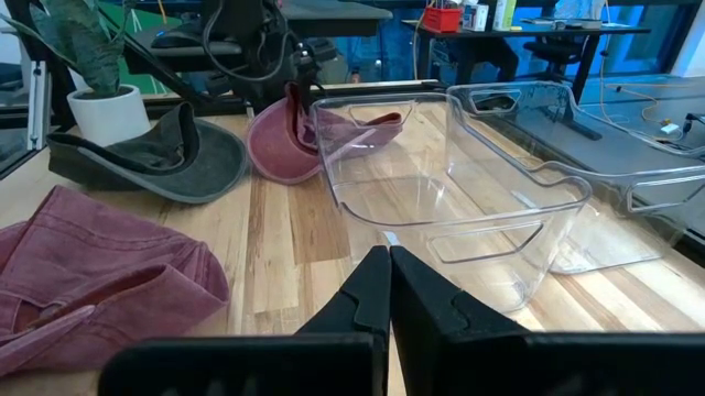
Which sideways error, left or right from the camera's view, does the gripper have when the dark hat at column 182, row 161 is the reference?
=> Right
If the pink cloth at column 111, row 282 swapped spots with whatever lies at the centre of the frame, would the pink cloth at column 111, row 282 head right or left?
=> Right
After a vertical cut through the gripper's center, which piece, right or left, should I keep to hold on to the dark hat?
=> Left
